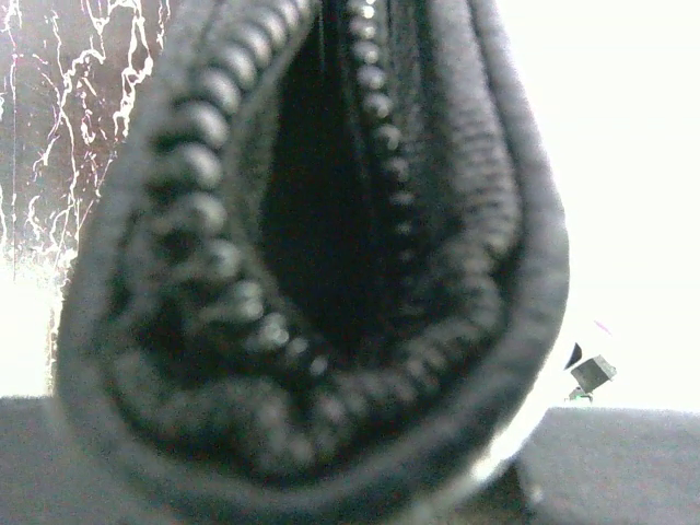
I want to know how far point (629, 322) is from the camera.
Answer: About 76.0cm
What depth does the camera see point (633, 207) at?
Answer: About 74.4cm
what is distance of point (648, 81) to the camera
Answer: About 72.3cm
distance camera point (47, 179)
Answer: About 40.1cm
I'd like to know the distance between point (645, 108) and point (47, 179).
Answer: About 88.2cm
